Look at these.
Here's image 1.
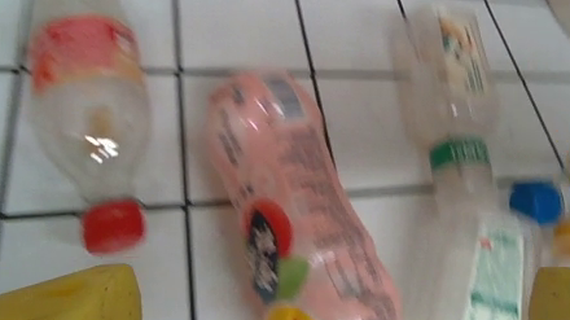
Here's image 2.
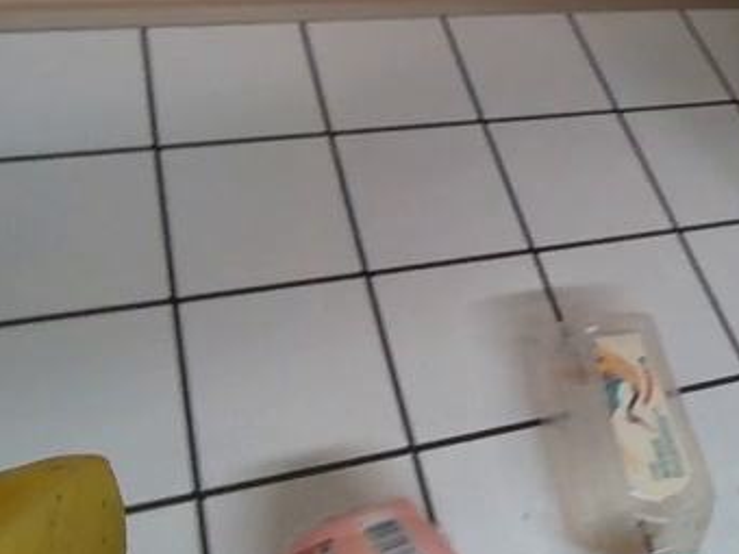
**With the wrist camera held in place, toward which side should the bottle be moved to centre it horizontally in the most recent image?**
left

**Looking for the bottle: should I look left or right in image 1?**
left

